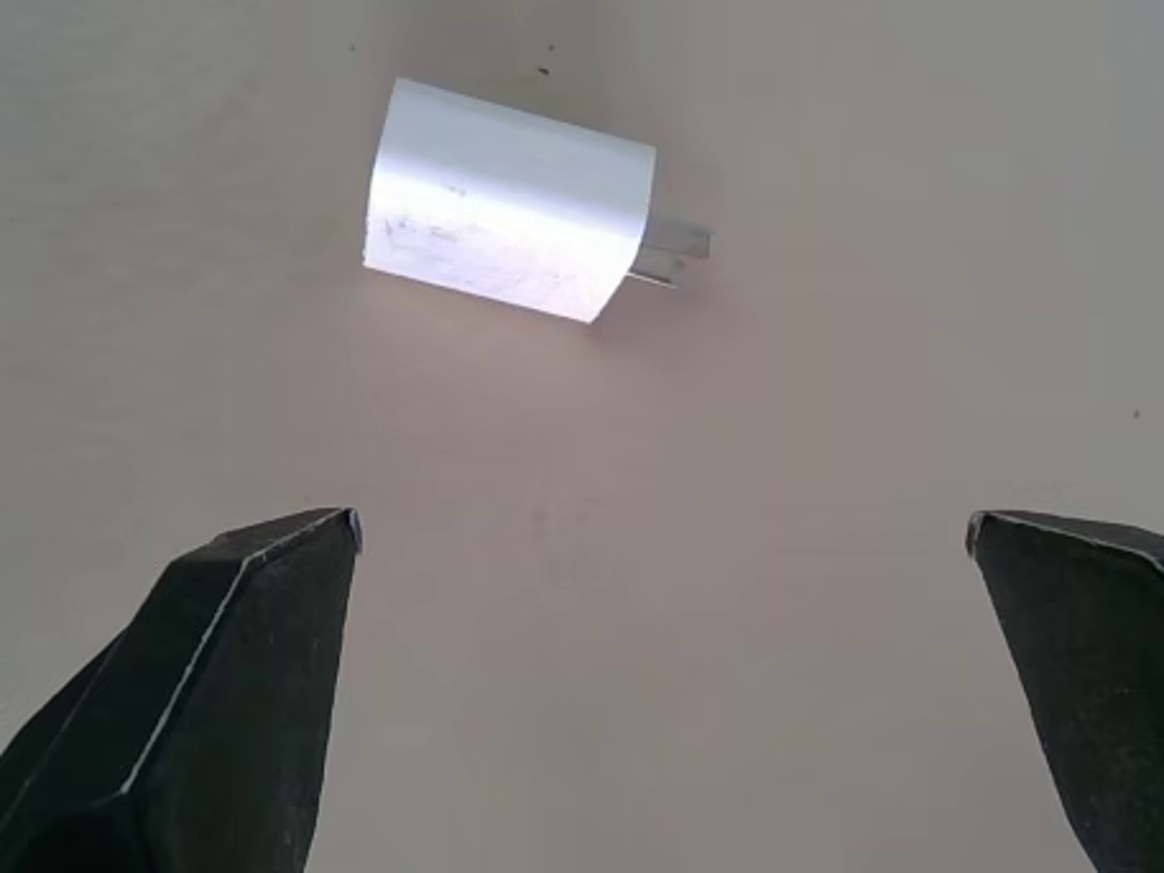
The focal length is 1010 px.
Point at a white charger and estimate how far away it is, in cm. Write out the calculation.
Pixel: (493, 202)
Opposite edges: (516, 303), (564, 123)
Size in pixels = √((564 - 516)² + (303 - 123)²) = 186 px
True size ≈ 3.4 cm
Depth = focal length · true size / size in pixels = 1010 · 3.4 / 186 = 18.5 cm
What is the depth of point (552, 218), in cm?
17.3
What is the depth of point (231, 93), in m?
0.199
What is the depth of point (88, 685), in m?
0.065
